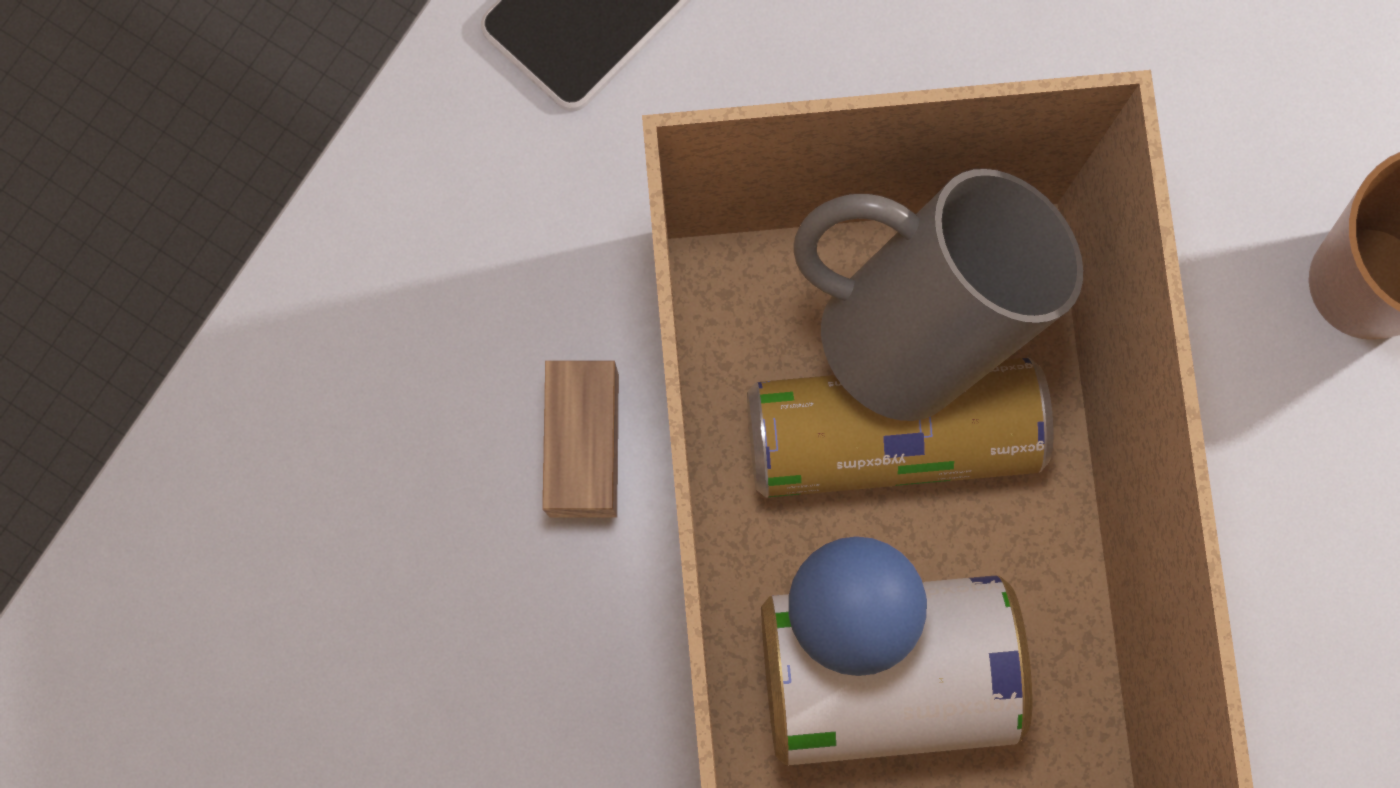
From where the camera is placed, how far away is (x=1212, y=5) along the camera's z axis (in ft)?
2.85

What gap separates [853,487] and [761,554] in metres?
0.06

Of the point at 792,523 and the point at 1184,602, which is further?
the point at 792,523

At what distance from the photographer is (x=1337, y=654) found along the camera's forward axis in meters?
0.81

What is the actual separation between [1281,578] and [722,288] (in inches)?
11.65

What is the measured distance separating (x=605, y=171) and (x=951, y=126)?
0.673 feet

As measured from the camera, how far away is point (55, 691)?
814mm

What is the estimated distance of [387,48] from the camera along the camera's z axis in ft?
5.20

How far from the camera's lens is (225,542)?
82.6 centimetres

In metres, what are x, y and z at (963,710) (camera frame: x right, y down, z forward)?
(0.111, 0.134, 0.739)

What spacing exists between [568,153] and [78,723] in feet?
1.16

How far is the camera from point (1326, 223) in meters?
0.85

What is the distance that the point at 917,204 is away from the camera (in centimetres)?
82.6

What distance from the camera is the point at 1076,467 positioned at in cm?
82.5

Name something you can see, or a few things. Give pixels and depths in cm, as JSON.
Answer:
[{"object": "ball", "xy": [857, 606], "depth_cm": 69.0}, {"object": "block", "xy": [580, 439], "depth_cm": 79.7}]

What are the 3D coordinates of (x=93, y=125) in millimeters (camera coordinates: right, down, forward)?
(-546, -242, 1575)

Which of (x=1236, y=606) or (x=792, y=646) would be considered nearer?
(x=792, y=646)
